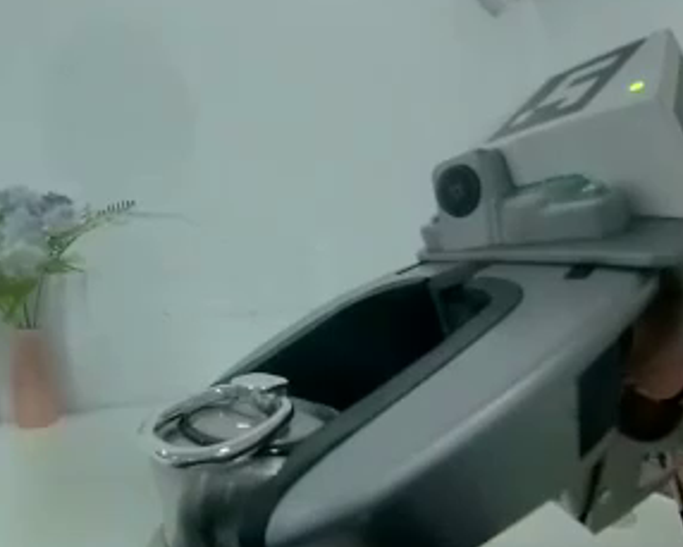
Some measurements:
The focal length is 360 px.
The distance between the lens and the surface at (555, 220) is 3.9 in.
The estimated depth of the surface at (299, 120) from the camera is 27.4 in.
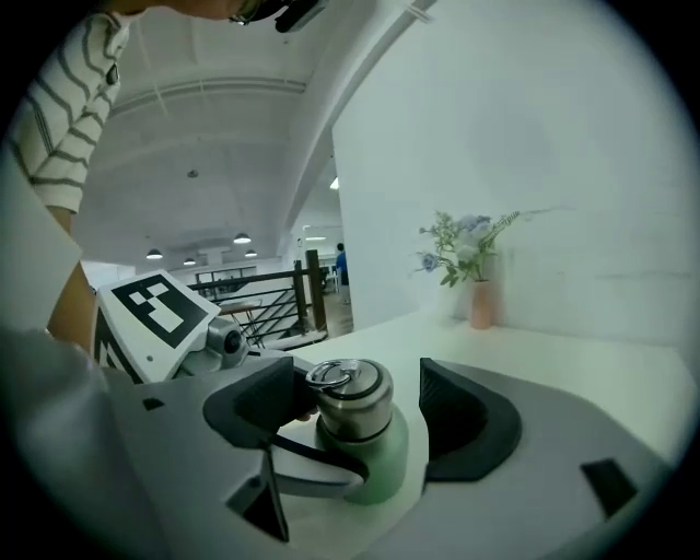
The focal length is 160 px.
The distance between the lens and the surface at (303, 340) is 80.4 in.
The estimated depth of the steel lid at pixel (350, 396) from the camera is 2.9 in.
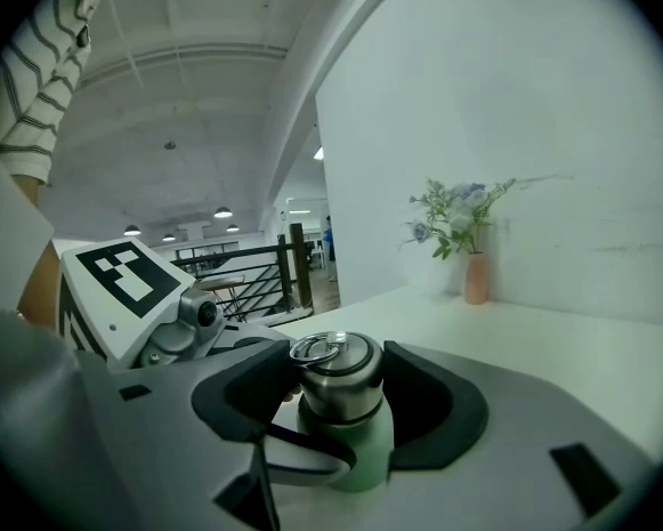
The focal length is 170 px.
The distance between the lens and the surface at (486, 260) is 13.8 in.
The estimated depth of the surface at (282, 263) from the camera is 88.3 in.
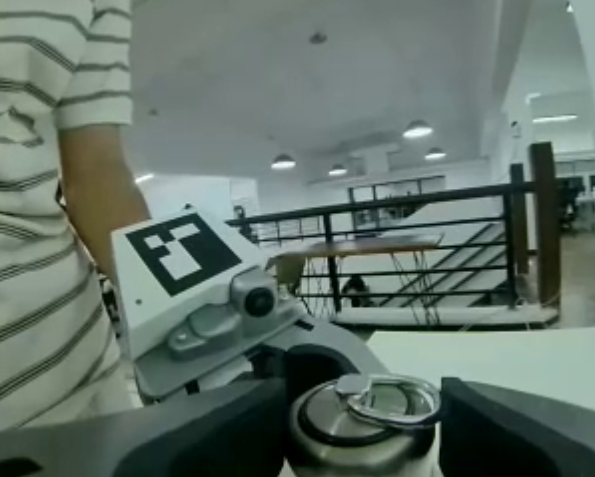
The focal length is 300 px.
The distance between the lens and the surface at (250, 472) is 2.9 in.
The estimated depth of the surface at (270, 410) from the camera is 3.4 in.
